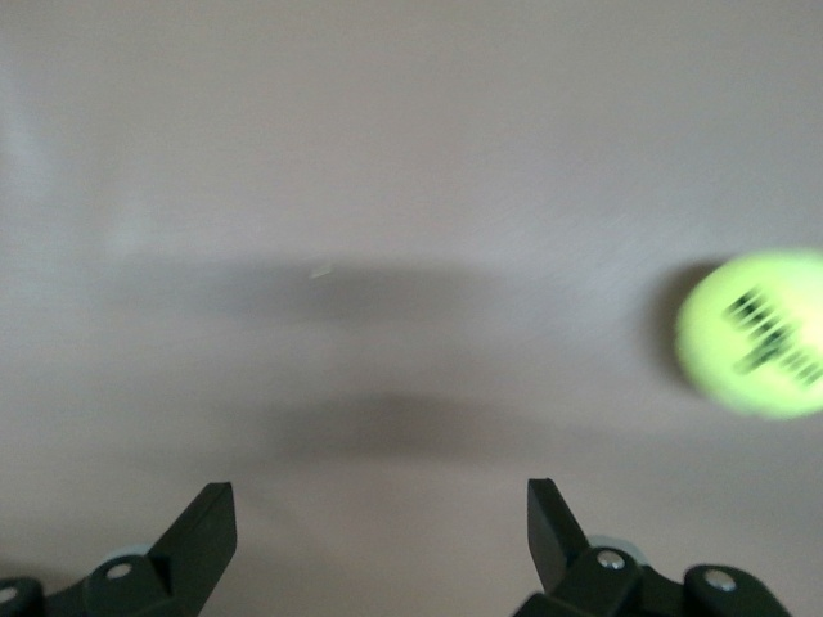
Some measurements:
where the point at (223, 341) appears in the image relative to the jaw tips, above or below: above
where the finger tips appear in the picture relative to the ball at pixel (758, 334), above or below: below
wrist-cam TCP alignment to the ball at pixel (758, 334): right by 152mm, up by 45mm
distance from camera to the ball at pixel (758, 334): 201mm
